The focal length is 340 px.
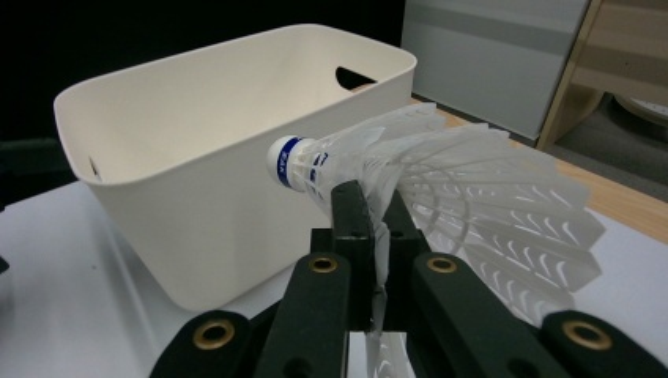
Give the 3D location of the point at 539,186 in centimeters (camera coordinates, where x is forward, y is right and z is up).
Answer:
(11.7, 7.1, 0.1)

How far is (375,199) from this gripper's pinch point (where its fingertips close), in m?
0.021

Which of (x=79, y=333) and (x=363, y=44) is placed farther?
(x=363, y=44)

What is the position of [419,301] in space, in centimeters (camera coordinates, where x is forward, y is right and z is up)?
(6.6, 1.7, -2.2)

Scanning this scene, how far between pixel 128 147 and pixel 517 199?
13.14 inches

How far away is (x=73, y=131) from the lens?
0.831 feet

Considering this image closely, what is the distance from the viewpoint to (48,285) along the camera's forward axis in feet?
1.007

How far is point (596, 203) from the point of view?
371 millimetres

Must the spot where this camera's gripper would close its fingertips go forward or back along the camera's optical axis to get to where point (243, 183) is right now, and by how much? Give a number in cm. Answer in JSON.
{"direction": "forward", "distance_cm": 10.4}

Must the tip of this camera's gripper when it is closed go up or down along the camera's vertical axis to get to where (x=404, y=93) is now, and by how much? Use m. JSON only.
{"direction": "up", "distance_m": 0.083}

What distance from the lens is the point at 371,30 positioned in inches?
52.64

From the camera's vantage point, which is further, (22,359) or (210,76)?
(210,76)

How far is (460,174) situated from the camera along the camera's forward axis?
0.127 metres

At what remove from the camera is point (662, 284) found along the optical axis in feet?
0.900

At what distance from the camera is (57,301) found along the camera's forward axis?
0.293 meters

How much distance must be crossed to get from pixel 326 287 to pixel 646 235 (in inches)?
16.23

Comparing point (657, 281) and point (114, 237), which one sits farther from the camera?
point (114, 237)

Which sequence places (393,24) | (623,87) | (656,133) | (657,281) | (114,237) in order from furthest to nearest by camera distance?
(656,133)
(393,24)
(623,87)
(114,237)
(657,281)

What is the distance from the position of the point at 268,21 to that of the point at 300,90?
775mm

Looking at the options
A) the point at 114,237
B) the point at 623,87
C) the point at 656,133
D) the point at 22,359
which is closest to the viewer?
the point at 22,359

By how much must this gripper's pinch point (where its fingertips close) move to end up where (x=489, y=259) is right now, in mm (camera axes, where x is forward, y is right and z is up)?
(17, 50, -20)

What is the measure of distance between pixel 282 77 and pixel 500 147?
32.0 cm

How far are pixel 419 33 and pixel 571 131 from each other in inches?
32.09

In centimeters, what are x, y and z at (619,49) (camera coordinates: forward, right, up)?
(107.5, 90.5, 43.9)

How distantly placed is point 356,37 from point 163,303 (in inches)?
11.80

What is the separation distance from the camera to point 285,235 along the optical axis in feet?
0.892

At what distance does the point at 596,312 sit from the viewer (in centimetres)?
25.9
